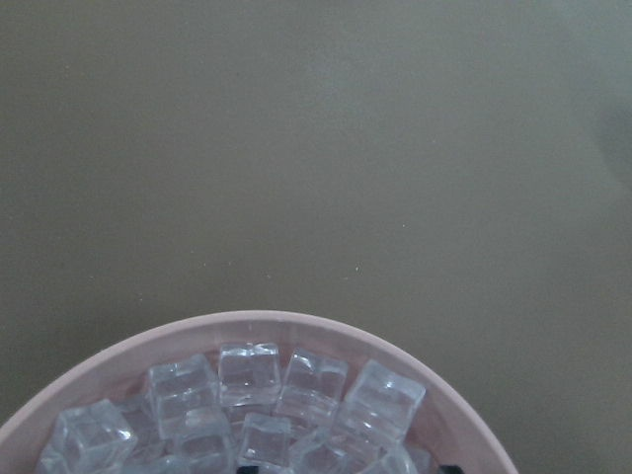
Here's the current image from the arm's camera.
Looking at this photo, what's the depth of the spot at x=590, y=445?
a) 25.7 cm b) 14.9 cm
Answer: a)
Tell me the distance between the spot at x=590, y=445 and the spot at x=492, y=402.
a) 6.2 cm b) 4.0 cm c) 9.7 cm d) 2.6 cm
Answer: a)
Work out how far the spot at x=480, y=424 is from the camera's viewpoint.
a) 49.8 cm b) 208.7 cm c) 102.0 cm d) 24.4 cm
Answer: d)
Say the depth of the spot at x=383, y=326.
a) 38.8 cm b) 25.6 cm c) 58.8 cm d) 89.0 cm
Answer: b)
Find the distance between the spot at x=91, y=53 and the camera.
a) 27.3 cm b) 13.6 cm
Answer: a)
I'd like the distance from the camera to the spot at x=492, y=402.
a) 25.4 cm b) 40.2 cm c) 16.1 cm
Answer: a)
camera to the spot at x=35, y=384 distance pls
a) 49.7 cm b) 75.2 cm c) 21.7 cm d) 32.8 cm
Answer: c)
